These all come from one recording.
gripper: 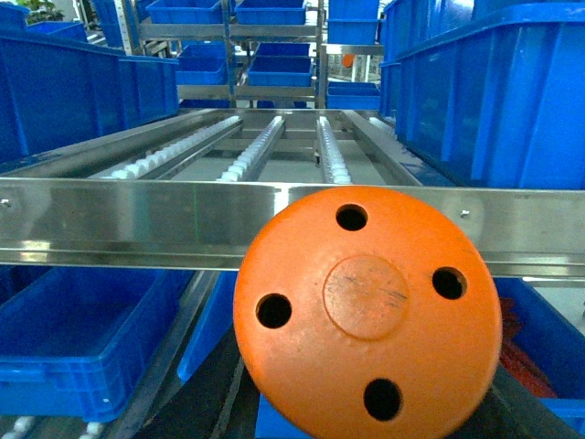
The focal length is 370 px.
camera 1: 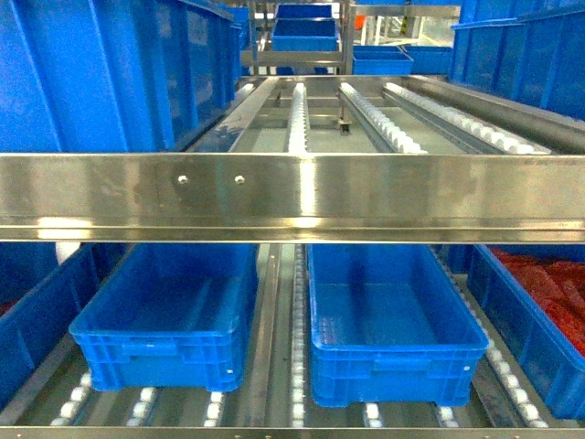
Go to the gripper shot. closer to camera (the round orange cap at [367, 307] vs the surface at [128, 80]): the round orange cap at [367, 307]
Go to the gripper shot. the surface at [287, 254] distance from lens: 6.7 centimeters
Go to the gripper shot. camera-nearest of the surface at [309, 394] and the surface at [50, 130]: the surface at [309, 394]
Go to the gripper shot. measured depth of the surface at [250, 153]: 64.5 centimeters
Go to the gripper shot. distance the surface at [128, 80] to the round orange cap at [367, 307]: 96.0 centimeters
